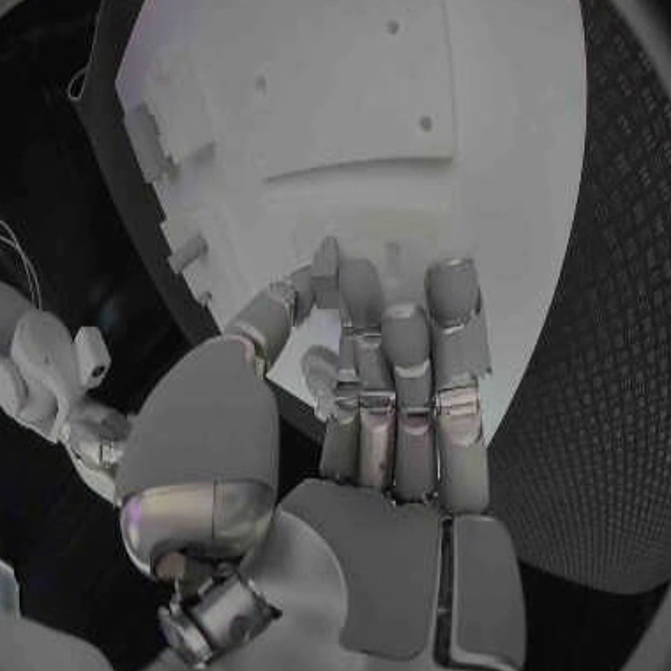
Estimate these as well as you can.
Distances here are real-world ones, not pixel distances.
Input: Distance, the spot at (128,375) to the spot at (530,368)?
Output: 56.9 inches
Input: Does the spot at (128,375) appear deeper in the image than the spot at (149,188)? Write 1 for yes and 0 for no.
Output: 1
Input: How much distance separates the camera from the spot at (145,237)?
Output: 13.8 inches
